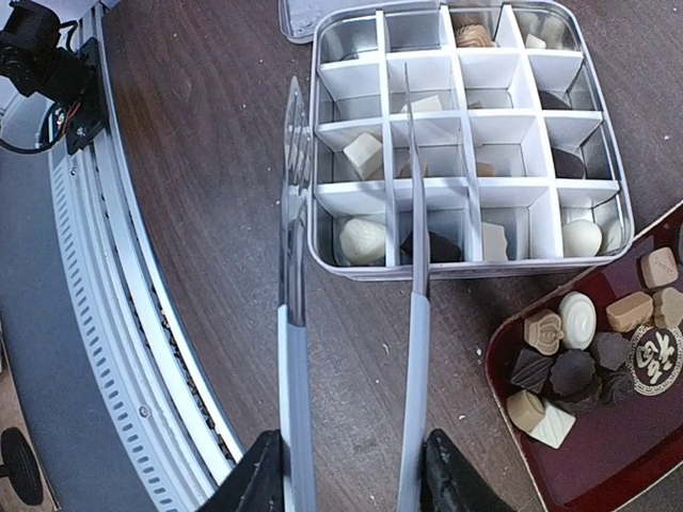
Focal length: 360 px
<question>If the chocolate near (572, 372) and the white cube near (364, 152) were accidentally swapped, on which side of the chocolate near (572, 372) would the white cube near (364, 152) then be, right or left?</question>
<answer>right</answer>
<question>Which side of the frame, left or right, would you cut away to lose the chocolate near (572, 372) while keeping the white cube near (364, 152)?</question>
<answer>right</answer>
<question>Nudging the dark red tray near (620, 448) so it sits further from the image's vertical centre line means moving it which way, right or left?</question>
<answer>right</answer>
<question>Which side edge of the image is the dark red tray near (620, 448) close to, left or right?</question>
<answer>right</answer>
